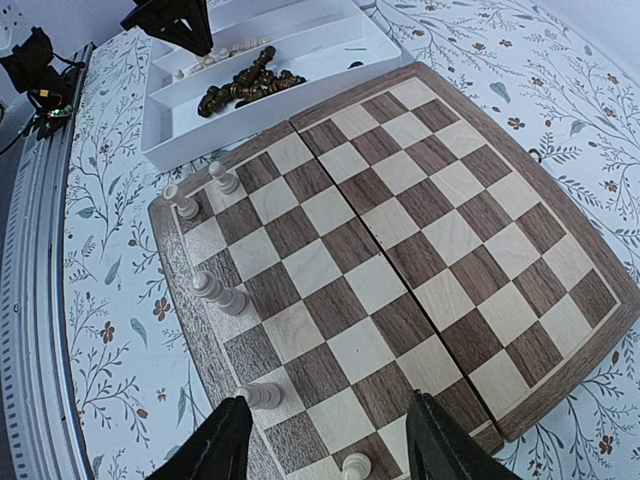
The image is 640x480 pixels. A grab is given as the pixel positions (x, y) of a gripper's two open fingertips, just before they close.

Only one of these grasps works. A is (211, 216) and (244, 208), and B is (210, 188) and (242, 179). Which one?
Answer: B

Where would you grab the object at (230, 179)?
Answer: [[194, 195], [259, 170]]

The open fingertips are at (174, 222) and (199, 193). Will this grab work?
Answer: Yes

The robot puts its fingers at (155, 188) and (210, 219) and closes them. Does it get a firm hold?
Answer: Yes

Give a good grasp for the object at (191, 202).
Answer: [[167, 216], [197, 185]]

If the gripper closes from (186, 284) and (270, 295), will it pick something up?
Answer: Yes

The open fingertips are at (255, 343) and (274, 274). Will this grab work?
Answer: No

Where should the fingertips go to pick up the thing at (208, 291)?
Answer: [[209, 321], [239, 273]]

